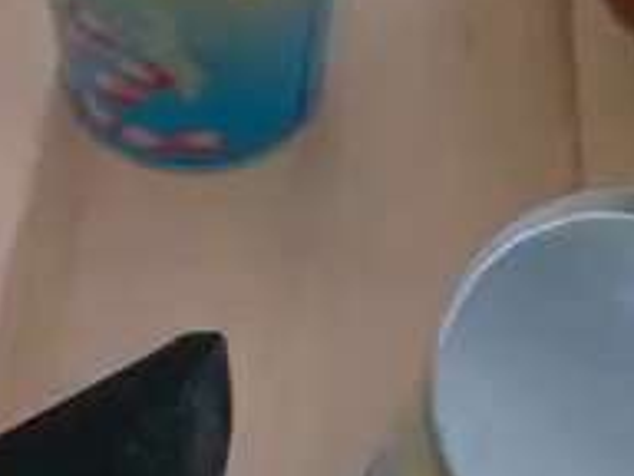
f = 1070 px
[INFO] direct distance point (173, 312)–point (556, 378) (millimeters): 122
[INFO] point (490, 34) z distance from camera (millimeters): 300
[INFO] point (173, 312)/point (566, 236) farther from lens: point (173, 312)
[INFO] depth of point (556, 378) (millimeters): 156
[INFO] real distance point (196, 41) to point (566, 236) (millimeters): 97
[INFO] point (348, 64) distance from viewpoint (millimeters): 292
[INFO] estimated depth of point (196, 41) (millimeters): 226
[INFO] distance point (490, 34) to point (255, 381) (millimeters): 121
